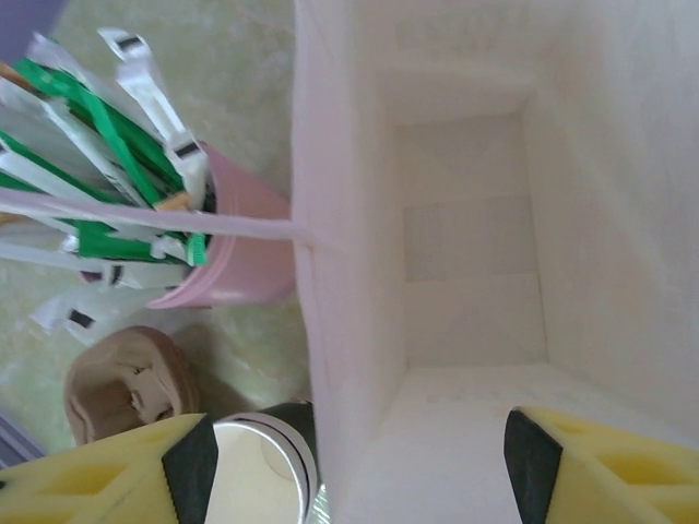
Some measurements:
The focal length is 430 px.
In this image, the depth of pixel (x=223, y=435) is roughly 11.3 in.
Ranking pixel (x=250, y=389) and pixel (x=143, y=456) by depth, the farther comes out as pixel (x=250, y=389).
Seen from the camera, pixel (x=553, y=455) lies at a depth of 2.8 in.
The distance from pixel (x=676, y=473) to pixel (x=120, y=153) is 9.7 in.
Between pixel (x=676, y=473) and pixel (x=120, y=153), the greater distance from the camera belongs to pixel (x=120, y=153).
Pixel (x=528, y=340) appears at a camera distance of 13.2 in.
